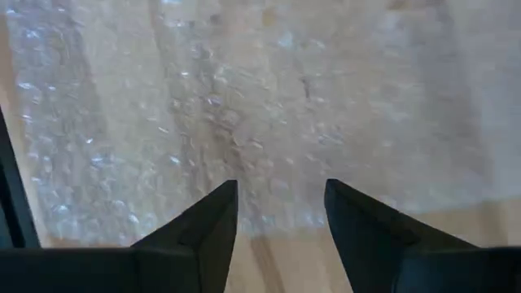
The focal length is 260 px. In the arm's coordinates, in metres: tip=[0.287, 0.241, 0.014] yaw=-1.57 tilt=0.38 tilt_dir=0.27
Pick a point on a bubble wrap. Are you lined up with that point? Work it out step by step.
Bubble wrap: at (281, 94)
Spot straight below the gripper: (285, 190)
Error right in the image ~ -0.002 m
Error up in the image ~ 0.042 m
Image right, in the arm's axes = (cos(yaw), sin(yaw)) = (cos(-1.57), sin(-1.57)) = (0.001, -1.000)
Image up, in the arm's axes = (-sin(yaw), cos(yaw)) = (1.000, 0.001)
Move = error right * image right + error up * image up = -0.002 * (0.001, -1.000) + 0.042 * (1.000, 0.001) = (0.042, 0.002) m
New position = tip + move = (0.287, 0.241) + (0.042, 0.002) = (0.329, 0.243) m
Distance to move = sqrt(0.042**2 + 0.002**2) = 0.042 m
Lined up (within 0.02 m)? 0.042 >= 0.02, so no
